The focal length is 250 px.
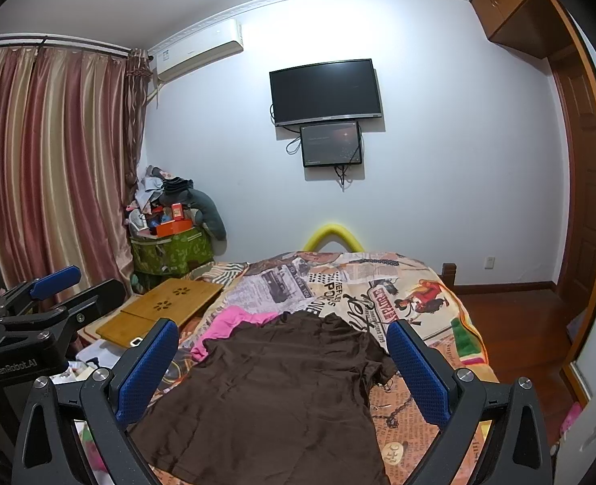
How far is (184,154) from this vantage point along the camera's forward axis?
6.232 feet

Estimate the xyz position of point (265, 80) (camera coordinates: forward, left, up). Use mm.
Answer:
(1579, 222, 1215)

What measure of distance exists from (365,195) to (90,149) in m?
2.12

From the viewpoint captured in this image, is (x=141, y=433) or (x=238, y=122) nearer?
(x=141, y=433)

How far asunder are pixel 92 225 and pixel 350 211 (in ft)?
6.21

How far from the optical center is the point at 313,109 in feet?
4.93

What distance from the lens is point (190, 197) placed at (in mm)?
1748

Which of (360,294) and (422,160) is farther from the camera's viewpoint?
(422,160)

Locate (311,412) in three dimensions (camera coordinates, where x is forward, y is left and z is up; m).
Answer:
(0.304, -0.024, -0.247)

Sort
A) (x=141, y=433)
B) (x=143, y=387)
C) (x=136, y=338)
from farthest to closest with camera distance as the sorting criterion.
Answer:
(x=136, y=338), (x=141, y=433), (x=143, y=387)

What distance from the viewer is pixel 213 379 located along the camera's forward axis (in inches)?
14.85

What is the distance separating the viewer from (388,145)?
4.966 feet

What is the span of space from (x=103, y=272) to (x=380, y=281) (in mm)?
1819

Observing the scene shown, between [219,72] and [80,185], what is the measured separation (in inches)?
55.42

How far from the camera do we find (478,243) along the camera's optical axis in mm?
1512

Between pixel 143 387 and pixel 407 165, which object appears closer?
pixel 143 387

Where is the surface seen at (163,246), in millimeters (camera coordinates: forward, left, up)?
(1636, 981, -23)

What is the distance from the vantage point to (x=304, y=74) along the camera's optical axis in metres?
1.44

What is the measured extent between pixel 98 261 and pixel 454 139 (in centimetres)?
268.1

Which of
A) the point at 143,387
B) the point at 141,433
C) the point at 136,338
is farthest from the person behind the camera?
the point at 136,338

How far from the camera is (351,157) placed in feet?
5.02

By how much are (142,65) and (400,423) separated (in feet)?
9.45

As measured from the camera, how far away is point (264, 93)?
63.33 inches
